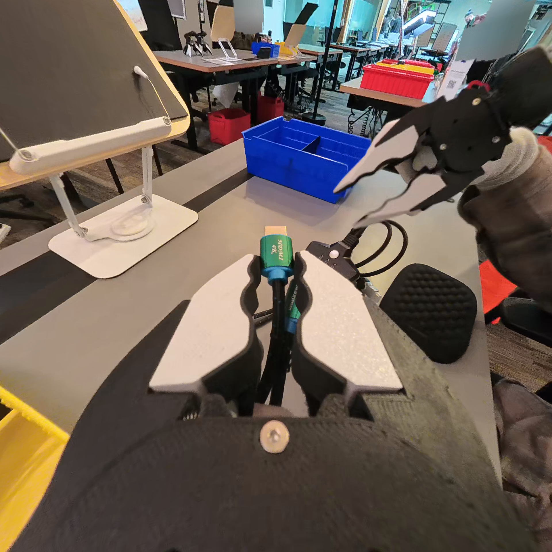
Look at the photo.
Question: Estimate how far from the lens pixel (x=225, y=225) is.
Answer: 490 mm

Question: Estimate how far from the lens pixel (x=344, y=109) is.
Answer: 4270 mm

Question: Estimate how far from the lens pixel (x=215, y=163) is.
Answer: 681 mm

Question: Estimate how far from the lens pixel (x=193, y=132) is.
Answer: 2377 mm

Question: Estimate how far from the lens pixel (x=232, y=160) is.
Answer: 705 mm

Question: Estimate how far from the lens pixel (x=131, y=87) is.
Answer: 353 mm

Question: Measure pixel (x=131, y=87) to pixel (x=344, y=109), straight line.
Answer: 5023 mm

